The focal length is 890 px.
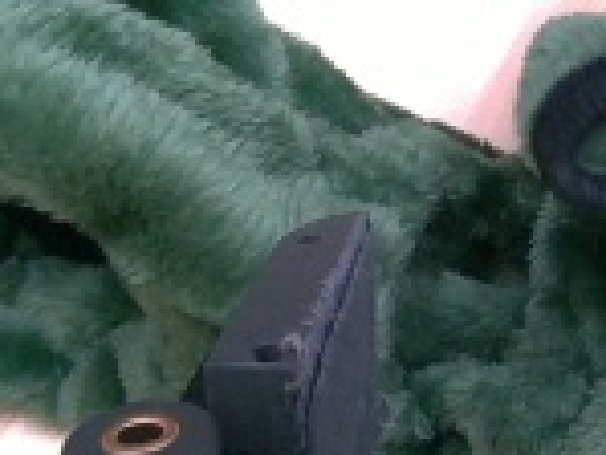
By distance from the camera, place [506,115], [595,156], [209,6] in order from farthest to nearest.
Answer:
[506,115], [209,6], [595,156]

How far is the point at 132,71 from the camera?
0.543 ft

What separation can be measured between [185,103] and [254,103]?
0.01 meters

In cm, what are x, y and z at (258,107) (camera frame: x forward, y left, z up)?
(17.7, 0.8, 2.3)

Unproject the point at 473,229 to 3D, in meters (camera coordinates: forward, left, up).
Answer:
(0.197, -0.039, 0.000)

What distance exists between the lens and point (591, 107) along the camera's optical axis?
12.5 cm

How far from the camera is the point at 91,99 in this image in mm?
153

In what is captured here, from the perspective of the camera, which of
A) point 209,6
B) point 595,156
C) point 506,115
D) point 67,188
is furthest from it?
point 506,115

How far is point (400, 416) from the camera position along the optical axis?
17.6cm

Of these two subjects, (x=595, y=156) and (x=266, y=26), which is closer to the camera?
(x=595, y=156)

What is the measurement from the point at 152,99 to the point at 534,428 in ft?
0.30

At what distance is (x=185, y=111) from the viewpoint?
6.60 inches

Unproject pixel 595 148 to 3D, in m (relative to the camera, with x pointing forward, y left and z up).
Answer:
(0.130, -0.045, 0.012)

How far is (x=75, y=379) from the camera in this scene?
0.19 meters

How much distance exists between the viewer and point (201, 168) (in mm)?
157

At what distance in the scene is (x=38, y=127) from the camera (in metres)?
0.15

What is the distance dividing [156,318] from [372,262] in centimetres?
7.8

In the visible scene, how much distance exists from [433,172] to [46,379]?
0.291ft

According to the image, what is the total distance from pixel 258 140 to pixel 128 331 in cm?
4.5

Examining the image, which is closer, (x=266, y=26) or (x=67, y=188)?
(x=67, y=188)

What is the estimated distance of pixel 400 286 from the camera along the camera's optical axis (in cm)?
18.5

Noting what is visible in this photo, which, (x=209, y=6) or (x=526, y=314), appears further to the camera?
(x=209, y=6)

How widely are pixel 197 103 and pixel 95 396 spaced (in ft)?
0.20
